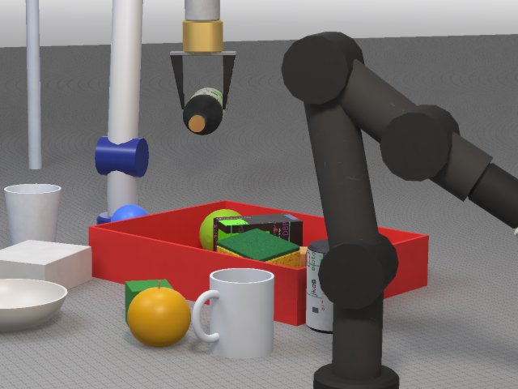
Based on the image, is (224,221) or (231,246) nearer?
(231,246)

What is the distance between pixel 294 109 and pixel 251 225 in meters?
2.149

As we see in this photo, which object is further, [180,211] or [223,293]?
[180,211]

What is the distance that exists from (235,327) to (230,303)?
2.9 cm

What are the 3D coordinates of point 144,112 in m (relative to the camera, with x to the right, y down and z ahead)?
(-0.335, -0.240, 4.051)

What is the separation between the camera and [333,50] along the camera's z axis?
140.4 cm

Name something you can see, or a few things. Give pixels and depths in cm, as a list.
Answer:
- mug [238, 313]: 165.0 cm
- box [47, 262]: 192.0 cm

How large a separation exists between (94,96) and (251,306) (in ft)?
9.490

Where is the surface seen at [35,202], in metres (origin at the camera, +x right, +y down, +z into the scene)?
(-0.341, 0.012, 2.114)

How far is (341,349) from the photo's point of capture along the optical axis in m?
1.471

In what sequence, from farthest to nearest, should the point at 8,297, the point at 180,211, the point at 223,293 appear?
the point at 180,211
the point at 8,297
the point at 223,293

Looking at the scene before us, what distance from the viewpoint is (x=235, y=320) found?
165.2cm

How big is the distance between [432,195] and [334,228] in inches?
52.43

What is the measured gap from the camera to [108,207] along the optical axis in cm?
232.9

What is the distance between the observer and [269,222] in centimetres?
206.1

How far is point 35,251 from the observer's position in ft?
6.526

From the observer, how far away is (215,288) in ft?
5.447

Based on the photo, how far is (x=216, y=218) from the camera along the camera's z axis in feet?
6.847
